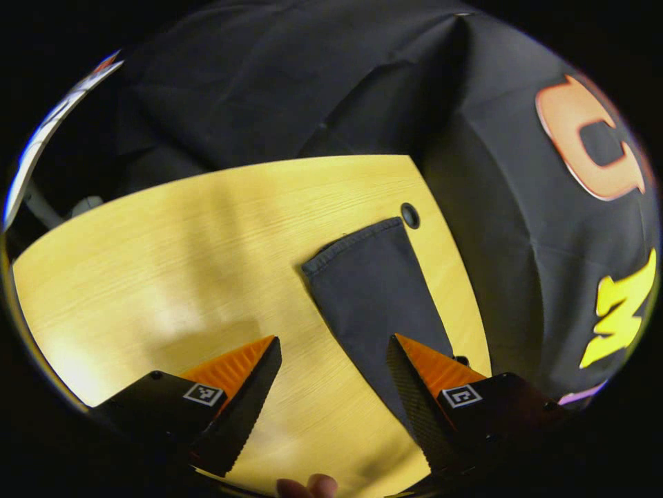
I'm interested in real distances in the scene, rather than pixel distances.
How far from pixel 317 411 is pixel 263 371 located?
0.168 m

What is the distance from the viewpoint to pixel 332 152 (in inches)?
24.63

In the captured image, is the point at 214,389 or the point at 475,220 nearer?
the point at 214,389

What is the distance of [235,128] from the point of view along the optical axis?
0.483 metres

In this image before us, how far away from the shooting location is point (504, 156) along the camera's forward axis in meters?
0.281

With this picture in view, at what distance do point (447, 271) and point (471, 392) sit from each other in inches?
16.15

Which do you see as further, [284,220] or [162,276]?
[284,220]

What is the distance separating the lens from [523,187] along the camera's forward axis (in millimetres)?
277

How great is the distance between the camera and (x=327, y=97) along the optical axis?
0.415 m

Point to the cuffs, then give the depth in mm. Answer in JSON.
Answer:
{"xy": [352, 239], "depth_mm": 281}

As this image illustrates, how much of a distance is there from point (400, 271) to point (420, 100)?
1.421 ft

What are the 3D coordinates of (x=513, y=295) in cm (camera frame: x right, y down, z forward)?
(40.8, 11.8, 36.2)

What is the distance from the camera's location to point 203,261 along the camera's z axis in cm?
18.7

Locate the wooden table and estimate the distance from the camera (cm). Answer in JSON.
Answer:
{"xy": [177, 235], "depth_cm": 17.7}

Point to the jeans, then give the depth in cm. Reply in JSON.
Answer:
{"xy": [377, 297], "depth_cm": 28.4}

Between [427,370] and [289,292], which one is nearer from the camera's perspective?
[427,370]

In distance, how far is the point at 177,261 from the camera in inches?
6.80

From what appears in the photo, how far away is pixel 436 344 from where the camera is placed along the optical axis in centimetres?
33.3

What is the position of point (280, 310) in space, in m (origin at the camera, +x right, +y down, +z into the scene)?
(-0.053, 0.071, 0.215)

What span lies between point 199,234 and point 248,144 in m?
0.513
